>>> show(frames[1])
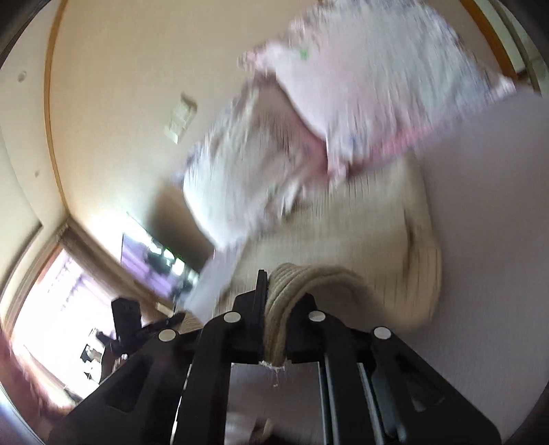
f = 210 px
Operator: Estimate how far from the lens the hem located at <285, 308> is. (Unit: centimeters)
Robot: 8.5 cm
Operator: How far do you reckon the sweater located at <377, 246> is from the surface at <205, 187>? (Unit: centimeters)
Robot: 51.1 cm
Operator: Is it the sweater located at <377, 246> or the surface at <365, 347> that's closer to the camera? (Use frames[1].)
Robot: the surface at <365, 347>
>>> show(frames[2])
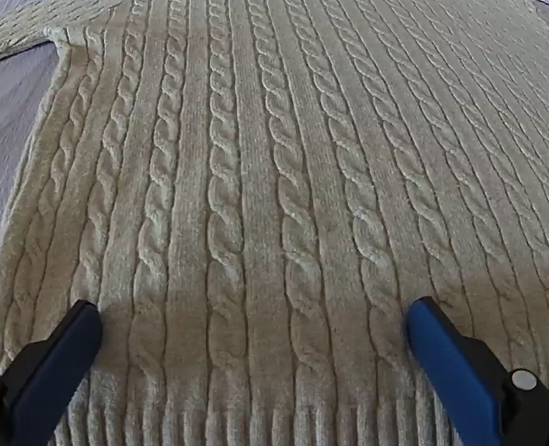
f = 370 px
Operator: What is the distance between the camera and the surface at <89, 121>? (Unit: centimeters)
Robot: 15.1 cm
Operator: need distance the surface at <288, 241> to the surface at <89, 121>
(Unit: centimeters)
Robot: 11.0 cm
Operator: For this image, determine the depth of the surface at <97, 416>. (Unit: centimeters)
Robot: 8.8 cm
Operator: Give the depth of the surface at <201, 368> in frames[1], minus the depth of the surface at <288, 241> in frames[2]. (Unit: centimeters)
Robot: -7.6 cm
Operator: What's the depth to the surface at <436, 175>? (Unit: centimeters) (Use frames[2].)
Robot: 14.5 cm
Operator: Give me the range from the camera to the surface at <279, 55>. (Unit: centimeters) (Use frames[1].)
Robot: 33.9 cm
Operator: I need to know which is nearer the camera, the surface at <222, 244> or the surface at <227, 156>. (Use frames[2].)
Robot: the surface at <222, 244>
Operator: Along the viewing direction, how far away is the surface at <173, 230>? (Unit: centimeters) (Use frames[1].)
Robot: 106.3 cm
